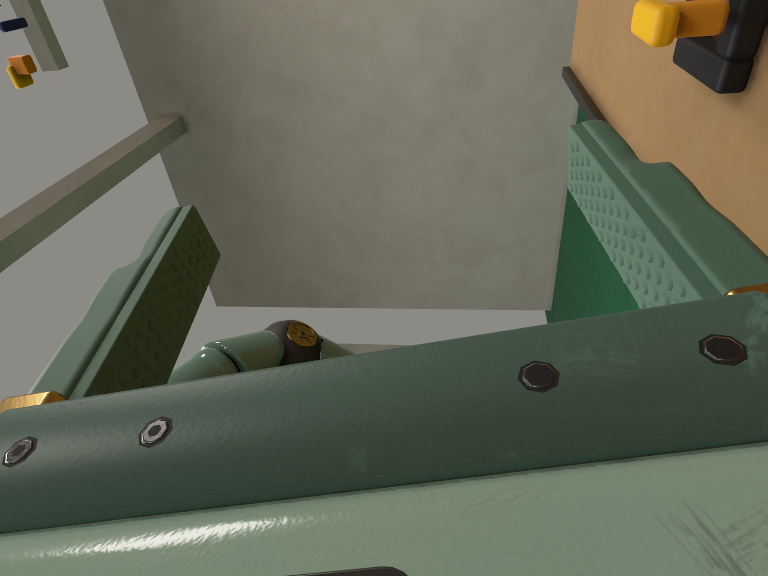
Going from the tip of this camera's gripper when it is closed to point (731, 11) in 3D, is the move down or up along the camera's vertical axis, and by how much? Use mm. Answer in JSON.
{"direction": "up", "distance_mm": 175}

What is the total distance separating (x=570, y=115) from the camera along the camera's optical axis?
4522 millimetres

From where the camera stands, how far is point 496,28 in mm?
4188

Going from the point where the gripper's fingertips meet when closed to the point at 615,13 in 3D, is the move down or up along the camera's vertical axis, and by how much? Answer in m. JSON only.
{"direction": "up", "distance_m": 0.373}

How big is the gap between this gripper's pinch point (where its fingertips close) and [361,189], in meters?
5.205

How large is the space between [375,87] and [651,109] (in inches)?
172.22

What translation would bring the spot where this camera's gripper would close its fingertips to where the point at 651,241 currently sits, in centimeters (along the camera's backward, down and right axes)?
(5.5, 1.9, 5.3)

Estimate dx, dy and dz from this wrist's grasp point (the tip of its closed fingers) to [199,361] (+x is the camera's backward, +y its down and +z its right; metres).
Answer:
(-0.376, 0.106, -0.195)

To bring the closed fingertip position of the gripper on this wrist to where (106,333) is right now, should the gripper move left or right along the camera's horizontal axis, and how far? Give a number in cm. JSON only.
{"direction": "left", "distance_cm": 6.0}

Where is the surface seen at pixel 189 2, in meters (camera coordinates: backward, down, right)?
(-4.391, -2.533, -1.726)

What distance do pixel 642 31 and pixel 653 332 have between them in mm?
393

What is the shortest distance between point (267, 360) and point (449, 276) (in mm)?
5273

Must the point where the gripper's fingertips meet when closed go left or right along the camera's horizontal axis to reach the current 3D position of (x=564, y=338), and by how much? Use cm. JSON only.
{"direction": "right", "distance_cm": 2.5}

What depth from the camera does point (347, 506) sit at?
0.052 meters

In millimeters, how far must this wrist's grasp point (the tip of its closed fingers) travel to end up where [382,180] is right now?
5123

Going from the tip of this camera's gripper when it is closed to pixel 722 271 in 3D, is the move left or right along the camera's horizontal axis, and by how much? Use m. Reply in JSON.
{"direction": "right", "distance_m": 0.058}

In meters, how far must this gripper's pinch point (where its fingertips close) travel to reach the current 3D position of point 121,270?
0.074

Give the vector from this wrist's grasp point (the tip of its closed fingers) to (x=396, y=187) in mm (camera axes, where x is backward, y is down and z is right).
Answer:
(-5031, -1024, 132)

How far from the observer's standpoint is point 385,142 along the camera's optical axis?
4909 millimetres

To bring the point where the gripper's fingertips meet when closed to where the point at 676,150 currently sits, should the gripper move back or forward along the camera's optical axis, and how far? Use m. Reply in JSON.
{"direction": "forward", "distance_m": 0.360}
